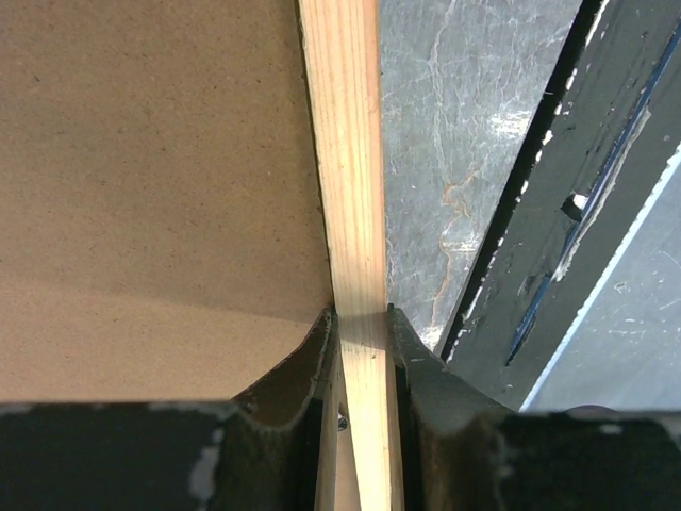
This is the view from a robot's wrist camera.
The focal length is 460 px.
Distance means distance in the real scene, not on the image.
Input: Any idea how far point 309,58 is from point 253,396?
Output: Approximately 0.068 m.
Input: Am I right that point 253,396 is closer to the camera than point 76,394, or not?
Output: Yes.
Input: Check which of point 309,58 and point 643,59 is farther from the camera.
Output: It's point 643,59.
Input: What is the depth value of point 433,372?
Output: About 0.090 m from the camera.
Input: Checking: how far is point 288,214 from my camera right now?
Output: It's 0.136 m away.
